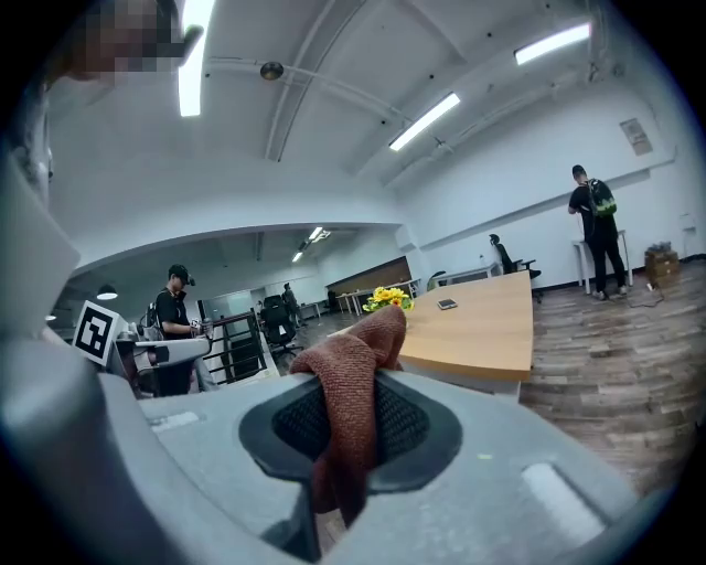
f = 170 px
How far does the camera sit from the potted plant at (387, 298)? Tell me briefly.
Around 59 cm.
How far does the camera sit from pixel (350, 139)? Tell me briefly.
Around 238 cm.
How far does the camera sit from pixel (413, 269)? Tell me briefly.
Around 401 cm.
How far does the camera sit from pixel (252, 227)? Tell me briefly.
Around 203 cm.
